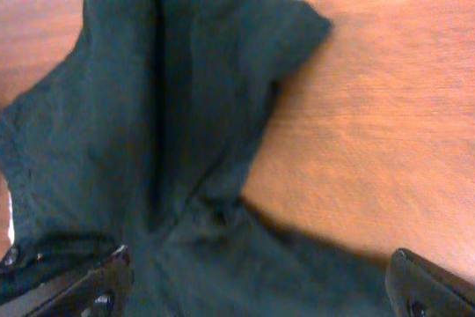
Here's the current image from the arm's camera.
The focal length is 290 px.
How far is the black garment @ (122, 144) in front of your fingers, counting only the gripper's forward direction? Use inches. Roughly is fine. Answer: 9 inches
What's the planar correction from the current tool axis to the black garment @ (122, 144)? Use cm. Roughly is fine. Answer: left by 15 centimetres, down by 5 centimetres
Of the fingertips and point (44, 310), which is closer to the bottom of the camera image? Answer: point (44, 310)
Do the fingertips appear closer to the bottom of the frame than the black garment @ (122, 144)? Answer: yes
